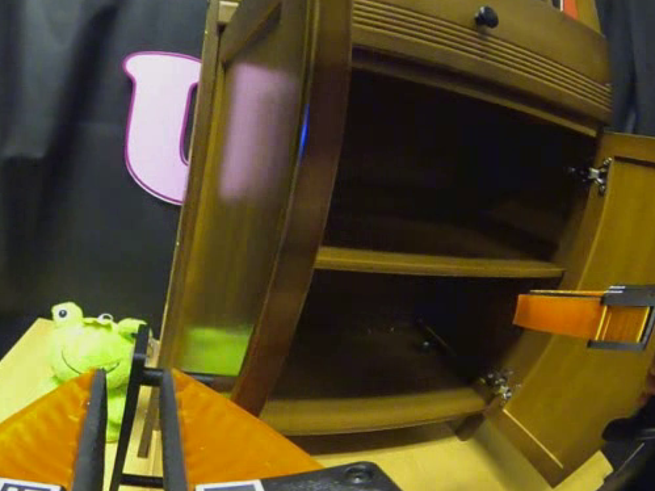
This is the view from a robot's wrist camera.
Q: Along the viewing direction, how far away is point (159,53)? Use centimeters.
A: approximately 55.6 centimeters
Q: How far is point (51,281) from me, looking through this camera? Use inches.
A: approximately 24.3 inches
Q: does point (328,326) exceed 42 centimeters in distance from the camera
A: yes
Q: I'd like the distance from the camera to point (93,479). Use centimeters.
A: approximately 7.4 centimeters
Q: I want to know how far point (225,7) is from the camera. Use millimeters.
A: approximately 277 millimeters
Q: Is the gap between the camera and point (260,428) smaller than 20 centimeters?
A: yes
